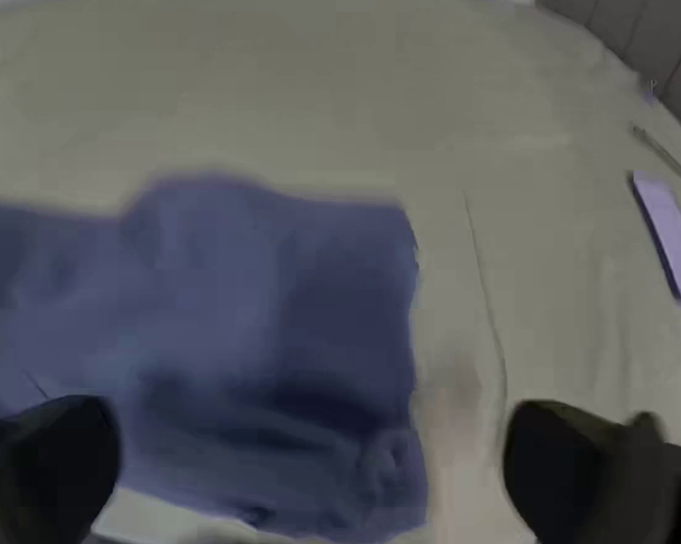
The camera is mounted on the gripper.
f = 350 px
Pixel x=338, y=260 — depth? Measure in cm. 24.3 cm.
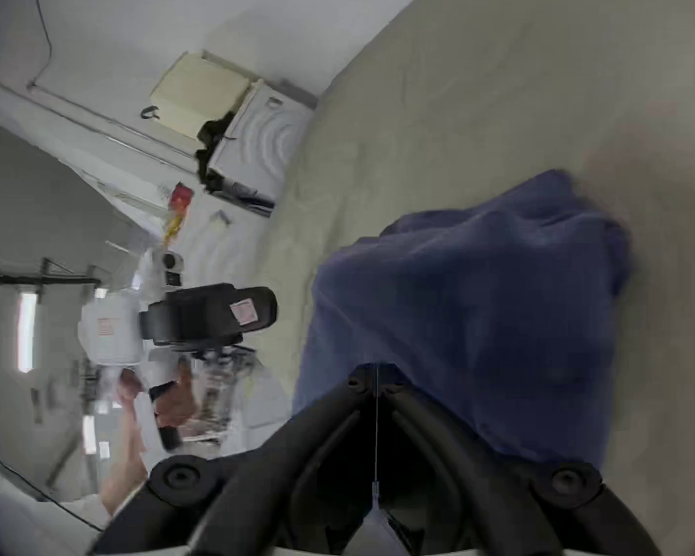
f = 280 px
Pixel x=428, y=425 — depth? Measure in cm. 6.8 cm.
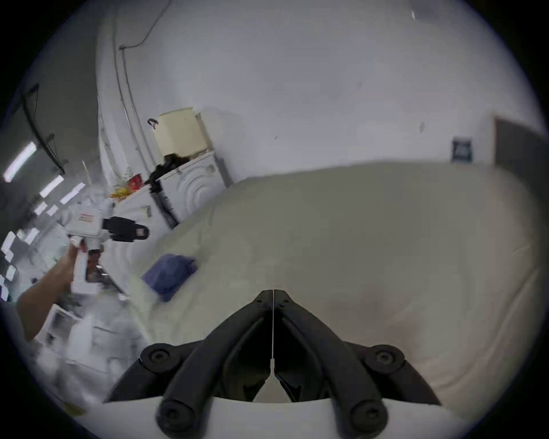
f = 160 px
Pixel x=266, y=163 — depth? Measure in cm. 124.8 cm.
